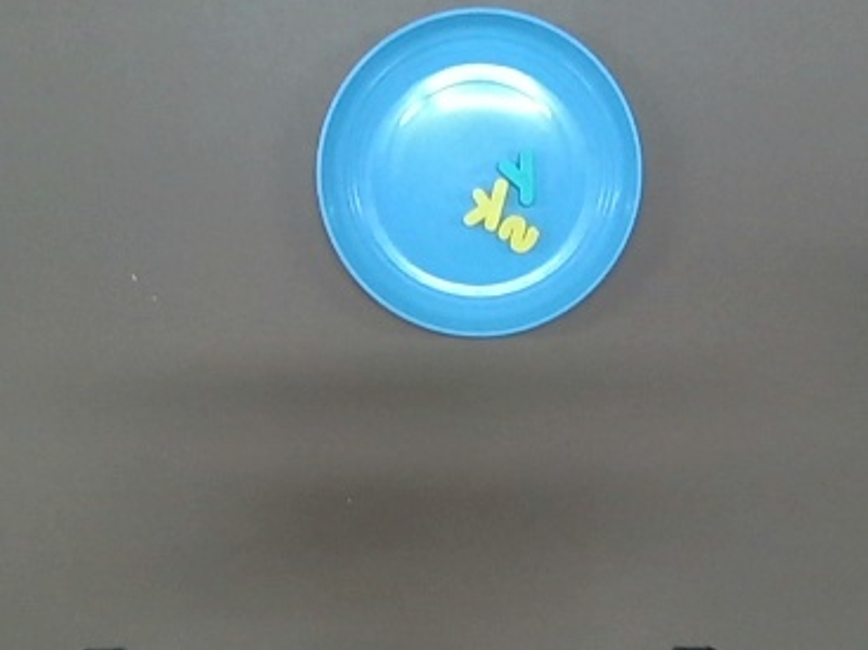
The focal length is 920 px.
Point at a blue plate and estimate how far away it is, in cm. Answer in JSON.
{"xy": [478, 152], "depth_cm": 57.2}
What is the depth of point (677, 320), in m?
0.60
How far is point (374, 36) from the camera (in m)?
0.56
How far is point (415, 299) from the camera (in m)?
0.58
